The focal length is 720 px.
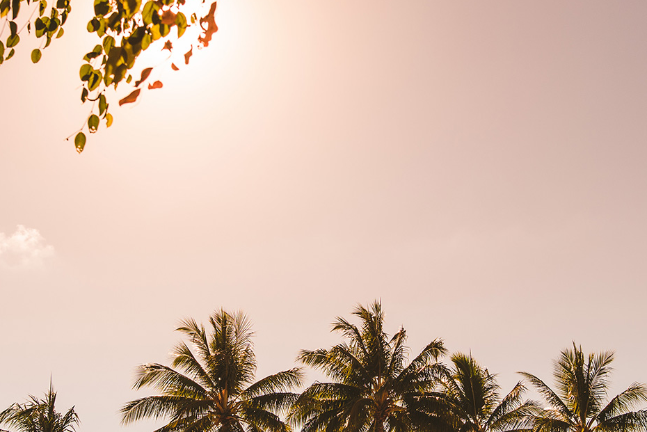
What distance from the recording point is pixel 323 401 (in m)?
30.3

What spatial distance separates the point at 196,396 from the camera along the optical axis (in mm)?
29627

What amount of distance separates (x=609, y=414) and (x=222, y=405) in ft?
55.8

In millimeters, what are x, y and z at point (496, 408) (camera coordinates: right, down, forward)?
(7862, 8856, 32297)

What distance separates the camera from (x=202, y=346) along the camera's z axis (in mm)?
31075

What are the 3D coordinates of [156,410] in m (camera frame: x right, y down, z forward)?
(-6.92, 8.07, 29.06)

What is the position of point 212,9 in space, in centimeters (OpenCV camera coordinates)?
(-61, -111, 406)

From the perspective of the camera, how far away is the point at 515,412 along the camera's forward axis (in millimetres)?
31617

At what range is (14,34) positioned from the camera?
172 inches

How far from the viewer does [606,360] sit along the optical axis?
1257 inches

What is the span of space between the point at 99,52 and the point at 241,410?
2753 centimetres

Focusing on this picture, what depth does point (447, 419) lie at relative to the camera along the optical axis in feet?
98.4

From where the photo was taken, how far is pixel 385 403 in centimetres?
3044

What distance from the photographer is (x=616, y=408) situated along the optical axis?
31.3 metres
